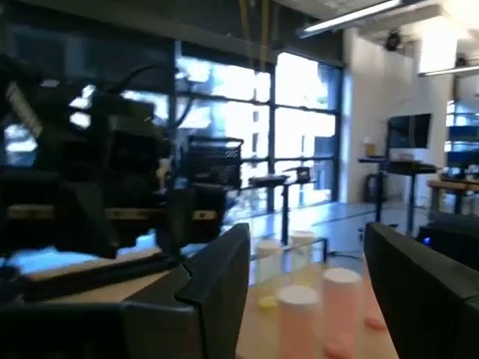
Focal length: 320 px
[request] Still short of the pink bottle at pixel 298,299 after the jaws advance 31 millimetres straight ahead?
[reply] yes
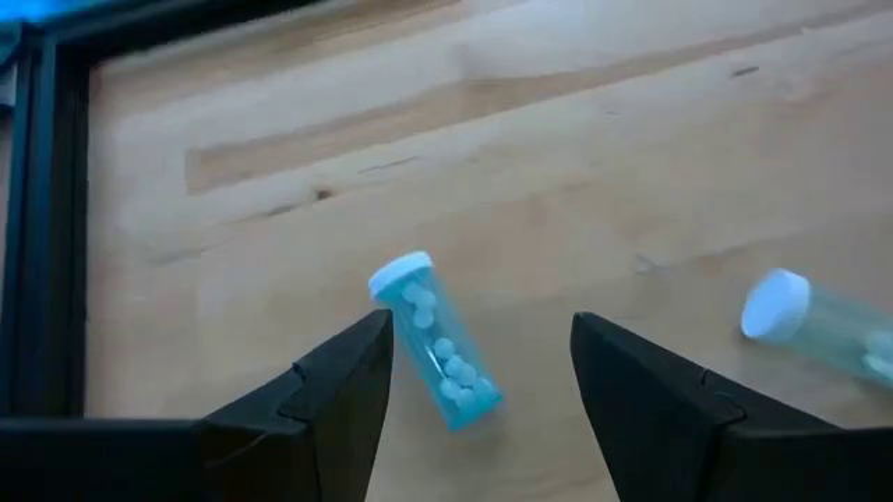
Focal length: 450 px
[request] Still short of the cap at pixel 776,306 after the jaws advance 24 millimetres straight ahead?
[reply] yes
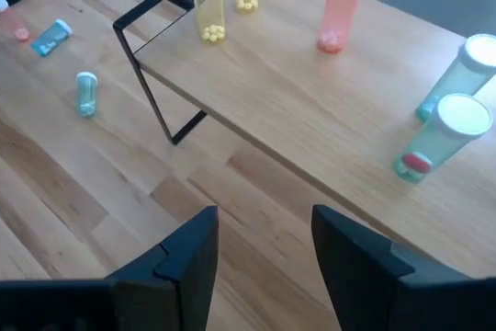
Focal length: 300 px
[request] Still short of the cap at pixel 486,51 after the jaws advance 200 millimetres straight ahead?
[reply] no
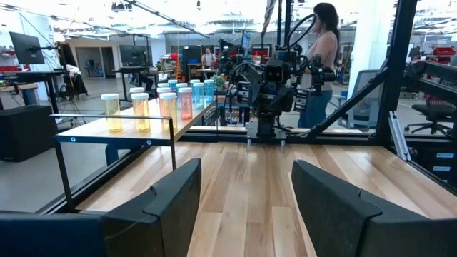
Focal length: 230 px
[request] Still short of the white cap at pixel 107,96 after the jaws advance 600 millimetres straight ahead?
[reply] no
